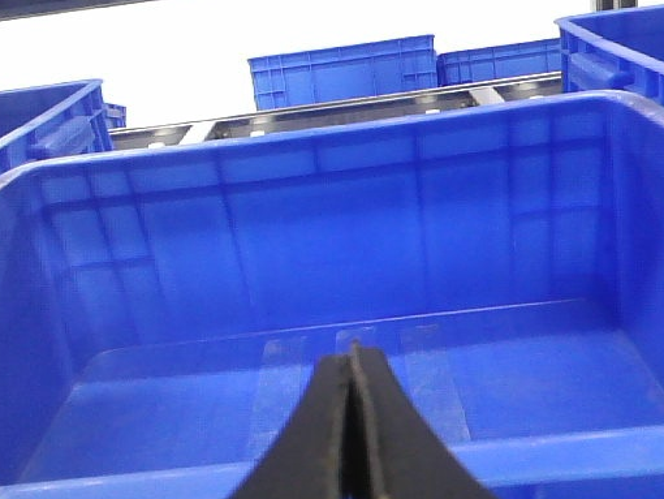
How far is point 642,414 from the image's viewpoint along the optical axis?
0.39 metres

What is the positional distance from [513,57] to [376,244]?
1.54 m

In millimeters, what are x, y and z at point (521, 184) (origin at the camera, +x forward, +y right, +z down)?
(458, 136, -47)

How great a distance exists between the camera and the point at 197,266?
48.5 centimetres

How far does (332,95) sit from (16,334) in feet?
3.85

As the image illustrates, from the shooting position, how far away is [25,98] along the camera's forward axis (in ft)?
2.53

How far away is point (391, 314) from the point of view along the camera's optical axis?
0.50 metres

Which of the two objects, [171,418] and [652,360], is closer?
[652,360]

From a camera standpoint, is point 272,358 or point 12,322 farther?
point 272,358

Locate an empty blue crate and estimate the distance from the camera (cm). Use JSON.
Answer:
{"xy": [318, 162], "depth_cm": 44.8}

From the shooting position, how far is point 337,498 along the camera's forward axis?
0.07 meters

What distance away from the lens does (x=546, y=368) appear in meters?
0.44

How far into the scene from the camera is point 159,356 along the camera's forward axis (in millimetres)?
505

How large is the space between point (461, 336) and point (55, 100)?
0.57 m

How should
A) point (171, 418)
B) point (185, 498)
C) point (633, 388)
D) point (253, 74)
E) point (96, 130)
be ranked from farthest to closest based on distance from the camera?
point (253, 74), point (96, 130), point (171, 418), point (633, 388), point (185, 498)

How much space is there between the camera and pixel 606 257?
46.7 centimetres

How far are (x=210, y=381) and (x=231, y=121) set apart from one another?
28.90 inches

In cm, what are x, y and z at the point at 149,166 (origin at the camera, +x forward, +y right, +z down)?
(45.2, -12.9, -5.9)
